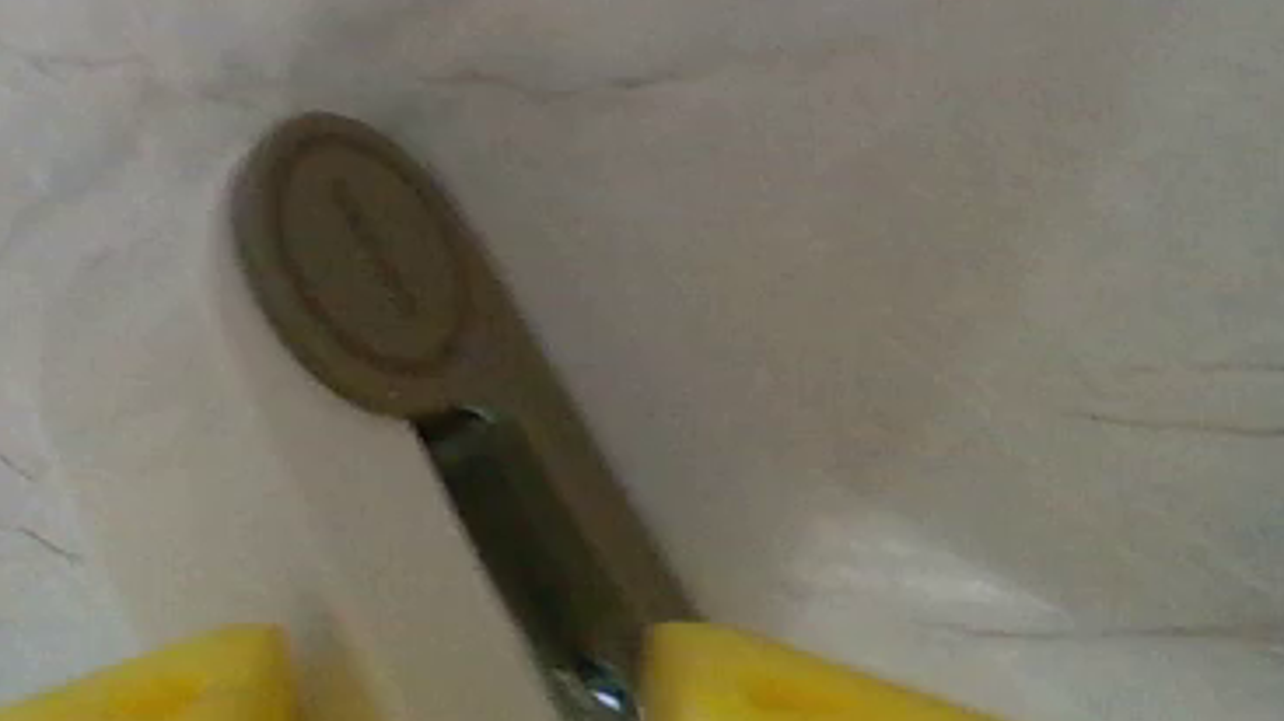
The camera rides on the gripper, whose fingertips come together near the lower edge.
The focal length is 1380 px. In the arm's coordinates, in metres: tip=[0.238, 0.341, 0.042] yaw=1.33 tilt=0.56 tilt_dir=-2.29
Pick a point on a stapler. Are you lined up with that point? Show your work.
Stapler: at (407, 491)
Where the gripper would land: (463, 698)
Offset right in the image ≈ -0.007 m
Offset up in the image ≈ 0.011 m
Image right, in the arm's axes = (cos(yaw), sin(yaw)) = (cos(1.33), sin(1.33)) = (0.238, 0.971)
Image up, in the arm's axes = (-sin(yaw), cos(yaw)) = (-0.971, 0.238)
Move = offset right × image right + offset up × image up = -0.007 × (0.238, 0.971) + 0.011 × (-0.971, 0.238) = (-0.012, -0.004) m
Target = tip + move = (0.238, 0.341) + (-0.012, -0.004) = (0.226, 0.337) m
Length of the move = √((-0.012)² + (-0.004)²) = 0.013 m
Lined up (within 0.02 m)? 0.013 < 0.02, so yes
